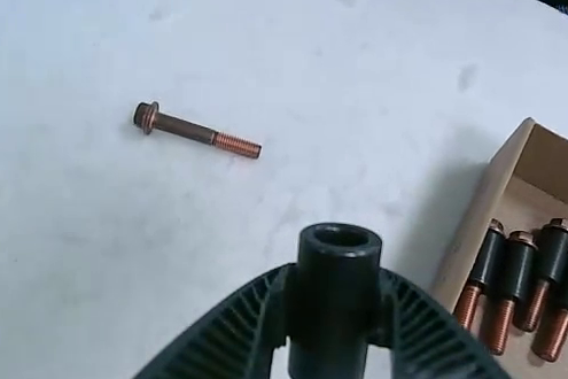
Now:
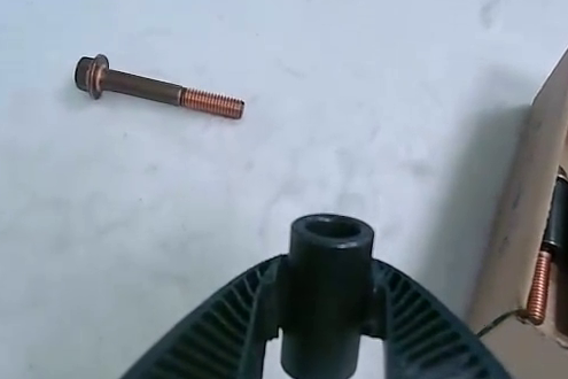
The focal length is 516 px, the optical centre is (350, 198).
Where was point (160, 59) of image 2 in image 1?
[196, 102]
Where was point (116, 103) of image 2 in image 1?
[162, 139]
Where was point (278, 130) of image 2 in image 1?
[285, 170]
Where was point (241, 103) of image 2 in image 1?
[259, 147]
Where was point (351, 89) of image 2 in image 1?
[346, 138]
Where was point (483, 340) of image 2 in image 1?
hidden
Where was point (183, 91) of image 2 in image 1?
[215, 134]
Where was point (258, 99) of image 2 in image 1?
[272, 141]
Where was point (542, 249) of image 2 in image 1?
[472, 284]
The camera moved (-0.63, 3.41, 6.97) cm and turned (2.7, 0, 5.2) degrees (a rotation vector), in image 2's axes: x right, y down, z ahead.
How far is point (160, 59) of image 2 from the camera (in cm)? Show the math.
Match in image 1: (196, 102)
Lens distortion: small
With the camera's turn undone = (196, 102) rotated by (-2.7, 0, -5.2) degrees = (190, 141)
Disparity in y = 141 - 59 = 82 px
Pixels from centre = 141 - 198 = -57 px
Depth = (focal length × move down - pixels from centre × move ahead) / disparity = (516 × 3.41 - (-57) × 6.97) / 82 = (1759.56 - (-397.29)) / 82 = 2156.85 / 82 = 26.3 cm
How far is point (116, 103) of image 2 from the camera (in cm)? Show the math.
Match in image 1: (162, 139)
Lens distortion: small
With the camera's turn undone = (162, 139) rotated by (-2.7, 0, -5.2) degrees = (159, 181)
Disparity in y = 181 - 103 = 78 px
Pixels from centre = 181 - 198 = -17 px
Depth = (focal length × move down - pixels from centre × move ahead) / disparity = (516 × 3.41 - (-17) × 6.97) / 78 = (1759.56 - (-118.49)) / 78 = 1878.05 / 78 = 24.1 cm
